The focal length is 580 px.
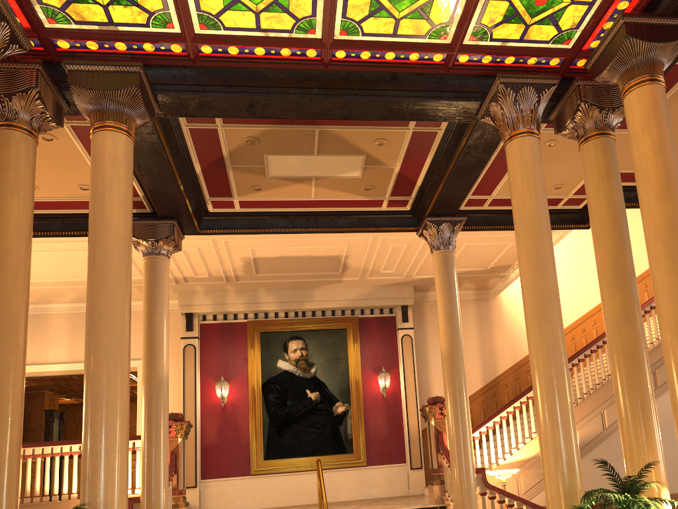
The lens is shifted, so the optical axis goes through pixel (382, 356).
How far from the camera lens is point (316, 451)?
1278 cm

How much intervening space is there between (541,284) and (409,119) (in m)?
2.41

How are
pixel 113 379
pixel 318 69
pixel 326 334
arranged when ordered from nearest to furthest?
pixel 113 379 → pixel 318 69 → pixel 326 334

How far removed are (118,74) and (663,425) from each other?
9809 mm

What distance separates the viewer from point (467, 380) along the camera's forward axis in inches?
547

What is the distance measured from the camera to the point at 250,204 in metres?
8.59

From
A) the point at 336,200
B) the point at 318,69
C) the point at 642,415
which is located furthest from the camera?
the point at 336,200

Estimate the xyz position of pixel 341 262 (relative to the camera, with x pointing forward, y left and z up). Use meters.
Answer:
(11.63, 0.90, 1.91)

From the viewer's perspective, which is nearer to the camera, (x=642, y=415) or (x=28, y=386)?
(x=642, y=415)

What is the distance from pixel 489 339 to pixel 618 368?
8.70 meters

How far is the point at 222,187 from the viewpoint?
8031 mm

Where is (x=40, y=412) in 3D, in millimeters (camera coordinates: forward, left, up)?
(14435, 8598, -1388)

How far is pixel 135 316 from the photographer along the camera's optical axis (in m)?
13.0

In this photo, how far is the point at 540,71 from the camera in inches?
239

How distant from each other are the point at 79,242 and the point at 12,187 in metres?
5.14

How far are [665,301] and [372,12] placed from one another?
3612 mm

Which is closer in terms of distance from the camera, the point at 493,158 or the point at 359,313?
the point at 493,158

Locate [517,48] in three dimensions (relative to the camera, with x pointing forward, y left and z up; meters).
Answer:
(5.71, -1.28, 3.05)

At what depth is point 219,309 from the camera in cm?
1272

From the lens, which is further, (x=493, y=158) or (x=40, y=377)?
(x=40, y=377)

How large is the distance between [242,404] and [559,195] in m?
7.78

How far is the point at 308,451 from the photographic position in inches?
502

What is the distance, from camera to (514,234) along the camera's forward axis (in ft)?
35.6
